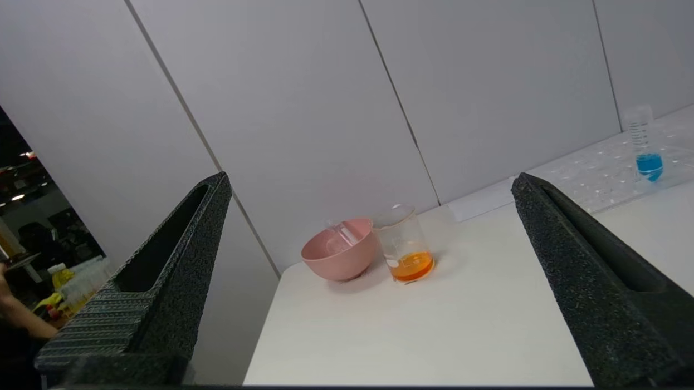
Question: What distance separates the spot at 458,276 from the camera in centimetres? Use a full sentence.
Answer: Looking through the camera, the spot at 458,276 is about 52.8 cm away.

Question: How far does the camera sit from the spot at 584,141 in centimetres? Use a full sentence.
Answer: The spot at 584,141 has a depth from the camera of 75.4 cm.

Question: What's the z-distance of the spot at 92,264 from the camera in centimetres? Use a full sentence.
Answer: From the look of it, the spot at 92,264 is 123.1 cm from the camera.

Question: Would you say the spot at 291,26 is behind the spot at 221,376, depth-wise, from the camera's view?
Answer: no

